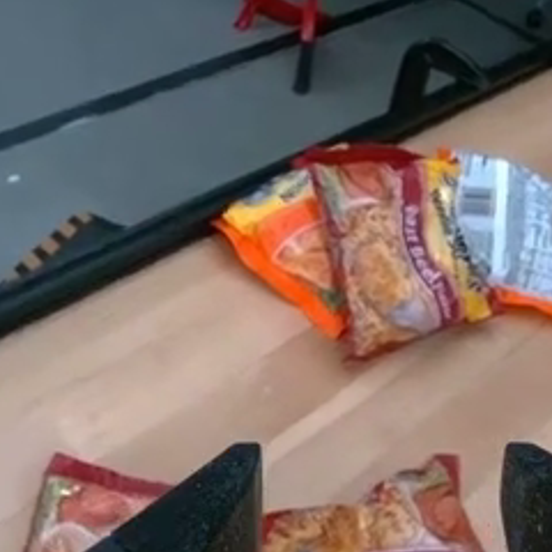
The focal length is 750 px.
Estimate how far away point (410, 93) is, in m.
0.699
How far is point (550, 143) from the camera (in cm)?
65.4
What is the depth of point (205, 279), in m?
0.473
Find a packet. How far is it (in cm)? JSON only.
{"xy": [412, 286], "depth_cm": 44.1}
